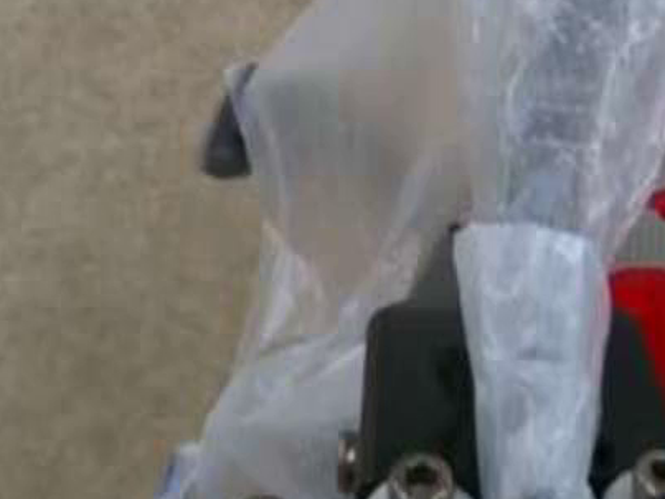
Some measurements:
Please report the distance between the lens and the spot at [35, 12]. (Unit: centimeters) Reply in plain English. The spot at [35, 12] has a depth from the camera of 47.1 centimeters.
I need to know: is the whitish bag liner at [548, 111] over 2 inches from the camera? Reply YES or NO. YES
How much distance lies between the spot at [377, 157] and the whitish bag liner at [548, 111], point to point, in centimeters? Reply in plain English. The straight-line distance between the spot at [377, 157] and the whitish bag liner at [548, 111] is 6.5 centimeters.
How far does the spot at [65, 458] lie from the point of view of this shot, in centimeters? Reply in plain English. The depth of the spot at [65, 458] is 36.3 centimeters.
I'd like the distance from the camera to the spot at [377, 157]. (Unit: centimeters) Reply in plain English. The spot at [377, 157] has a depth from the camera of 16.9 centimeters.
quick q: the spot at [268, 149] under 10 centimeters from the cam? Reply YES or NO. NO
